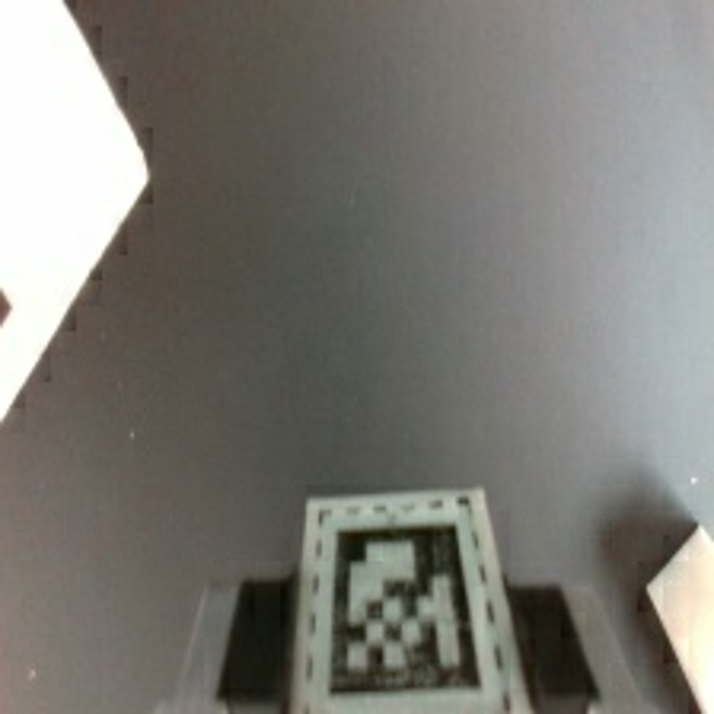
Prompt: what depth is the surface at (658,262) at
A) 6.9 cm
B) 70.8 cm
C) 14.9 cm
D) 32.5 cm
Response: C) 14.9 cm

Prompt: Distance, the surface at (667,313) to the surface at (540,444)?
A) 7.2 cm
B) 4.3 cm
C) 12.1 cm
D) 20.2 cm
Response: B) 4.3 cm

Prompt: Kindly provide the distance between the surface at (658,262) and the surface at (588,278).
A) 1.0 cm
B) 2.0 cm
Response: B) 2.0 cm

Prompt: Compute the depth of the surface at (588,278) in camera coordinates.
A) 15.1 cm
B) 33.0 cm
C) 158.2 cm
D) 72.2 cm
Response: A) 15.1 cm

